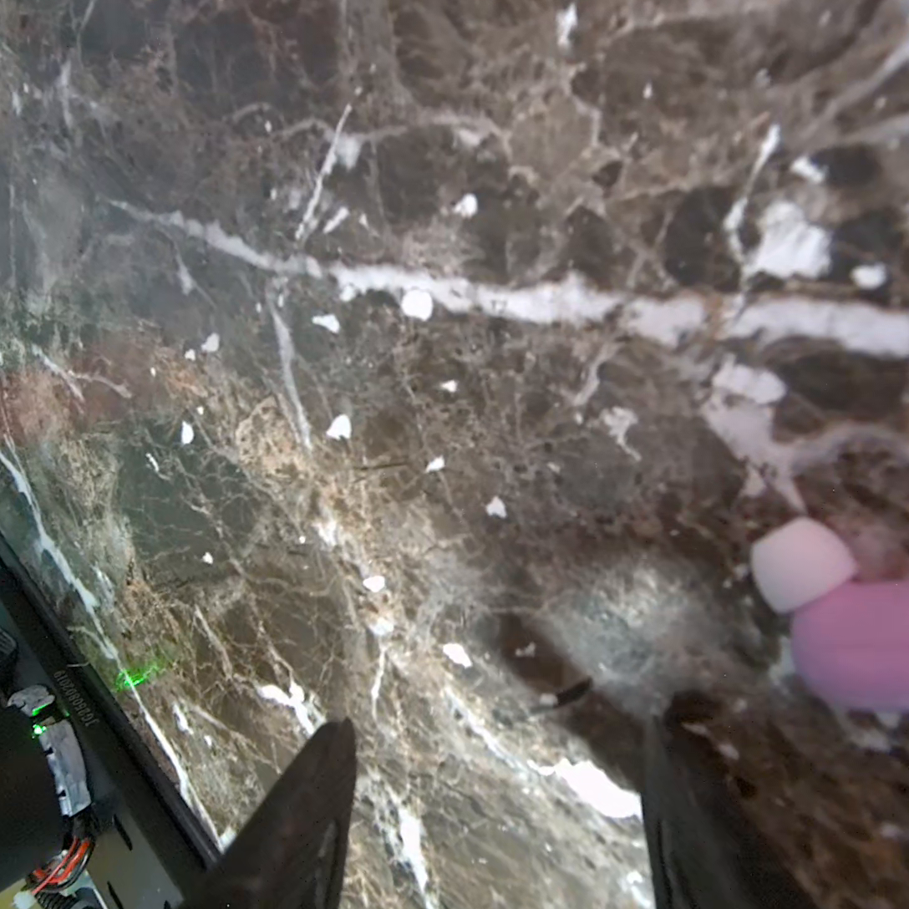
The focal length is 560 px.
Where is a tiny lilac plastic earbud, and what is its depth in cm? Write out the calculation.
Location: (892, 647)
Opposite edges: (834, 704), (894, 581)
Size in pixels = √((894 − 834)² + (704 − 581)²) = 137 px
Physical size ≈ 1.9 cm
Depth = focal length × physical size / size in pixels = 560 × 1.9 / 137 = 7.8 cm
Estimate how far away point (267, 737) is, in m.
0.170
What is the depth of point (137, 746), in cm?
22.4
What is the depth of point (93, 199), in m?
0.186
